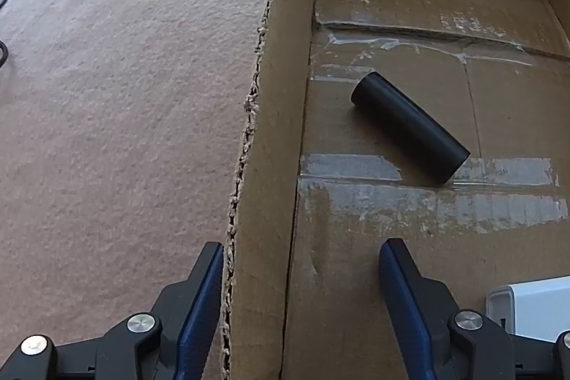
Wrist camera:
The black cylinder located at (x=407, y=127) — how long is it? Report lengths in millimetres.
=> That's around 52 millimetres.
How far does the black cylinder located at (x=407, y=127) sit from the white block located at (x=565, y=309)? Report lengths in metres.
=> Just about 0.09 metres.
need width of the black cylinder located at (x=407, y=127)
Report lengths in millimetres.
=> I'd put it at 19 millimetres.
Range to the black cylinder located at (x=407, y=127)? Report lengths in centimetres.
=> I'd say 14 centimetres.
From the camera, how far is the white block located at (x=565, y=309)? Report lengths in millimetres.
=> Maybe 95 millimetres.
